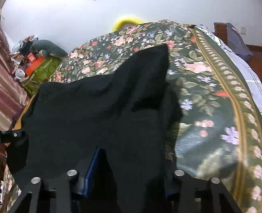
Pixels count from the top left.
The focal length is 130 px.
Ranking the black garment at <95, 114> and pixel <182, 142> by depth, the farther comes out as the black garment at <95, 114>.
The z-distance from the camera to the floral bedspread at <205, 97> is thirteen centimetres.
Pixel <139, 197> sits eight centimetres from the camera.
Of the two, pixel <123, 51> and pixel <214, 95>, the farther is pixel <123, 51>.
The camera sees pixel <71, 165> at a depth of twelve centimetres.
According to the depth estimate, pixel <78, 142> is thirteen centimetres from the camera.
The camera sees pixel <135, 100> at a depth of thirteen centimetres.
